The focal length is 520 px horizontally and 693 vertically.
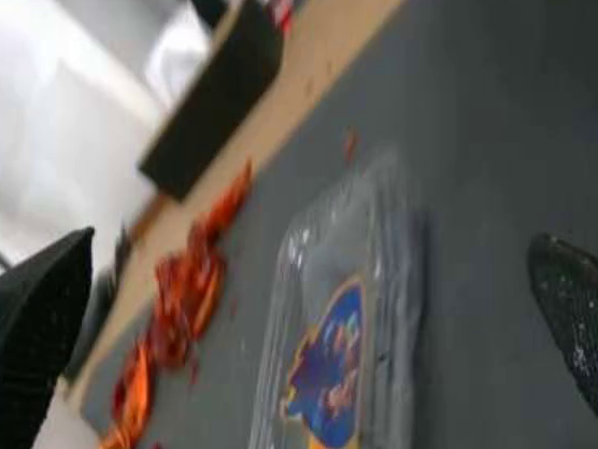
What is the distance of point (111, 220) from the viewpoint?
89.9 cm

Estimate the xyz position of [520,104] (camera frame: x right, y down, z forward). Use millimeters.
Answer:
(123, -50, 299)

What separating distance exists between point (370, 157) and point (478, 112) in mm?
97

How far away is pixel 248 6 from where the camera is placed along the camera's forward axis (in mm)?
688

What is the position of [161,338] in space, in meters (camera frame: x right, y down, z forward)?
(-0.138, 0.087, 0.521)

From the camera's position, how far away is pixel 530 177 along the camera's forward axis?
26.8cm

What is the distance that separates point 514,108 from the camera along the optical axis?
30.2cm

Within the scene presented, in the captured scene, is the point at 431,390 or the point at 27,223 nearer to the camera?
the point at 431,390

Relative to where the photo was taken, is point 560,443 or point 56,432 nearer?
point 560,443

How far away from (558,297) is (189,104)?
61.4 cm

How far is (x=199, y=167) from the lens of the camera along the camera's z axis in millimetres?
724

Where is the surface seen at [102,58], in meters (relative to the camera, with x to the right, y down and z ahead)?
(-0.300, -0.190, 0.780)

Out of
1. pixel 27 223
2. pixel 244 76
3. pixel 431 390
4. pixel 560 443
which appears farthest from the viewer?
pixel 27 223

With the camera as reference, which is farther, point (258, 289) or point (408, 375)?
point (258, 289)

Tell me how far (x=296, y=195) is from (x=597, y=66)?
26.8 centimetres

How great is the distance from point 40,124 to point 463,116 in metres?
0.728

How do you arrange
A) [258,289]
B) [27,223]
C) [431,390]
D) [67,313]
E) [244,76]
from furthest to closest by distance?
[27,223]
[244,76]
[258,289]
[431,390]
[67,313]

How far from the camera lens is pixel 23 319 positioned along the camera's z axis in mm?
86

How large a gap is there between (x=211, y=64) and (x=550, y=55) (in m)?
0.443

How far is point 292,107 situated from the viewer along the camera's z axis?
0.604 meters

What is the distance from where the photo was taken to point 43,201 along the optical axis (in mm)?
912

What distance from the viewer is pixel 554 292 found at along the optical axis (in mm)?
111

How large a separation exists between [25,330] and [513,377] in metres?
0.197
